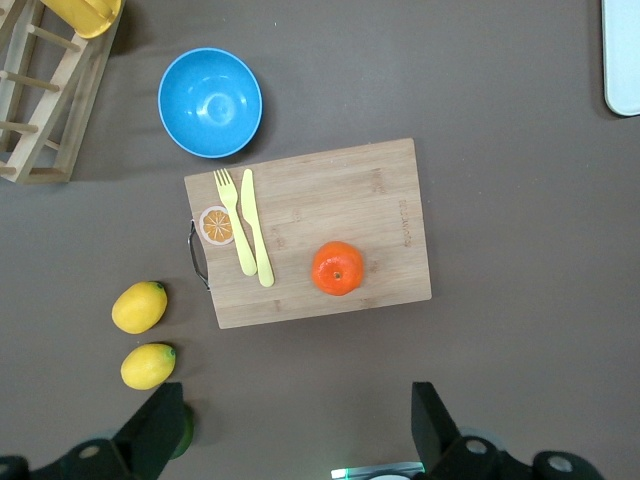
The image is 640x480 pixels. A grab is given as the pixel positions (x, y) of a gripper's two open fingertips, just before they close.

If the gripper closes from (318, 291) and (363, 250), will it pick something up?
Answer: Yes

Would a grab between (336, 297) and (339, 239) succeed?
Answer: Yes

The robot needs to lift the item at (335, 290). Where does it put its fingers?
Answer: [[305, 268], [370, 267]]

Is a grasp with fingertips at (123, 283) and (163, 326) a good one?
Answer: Yes

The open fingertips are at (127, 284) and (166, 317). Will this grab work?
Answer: Yes

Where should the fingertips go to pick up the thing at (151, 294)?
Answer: [[125, 282], [162, 326]]

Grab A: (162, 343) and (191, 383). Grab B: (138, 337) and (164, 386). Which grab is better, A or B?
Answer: B

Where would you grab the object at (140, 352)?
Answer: [[130, 343], [172, 379]]

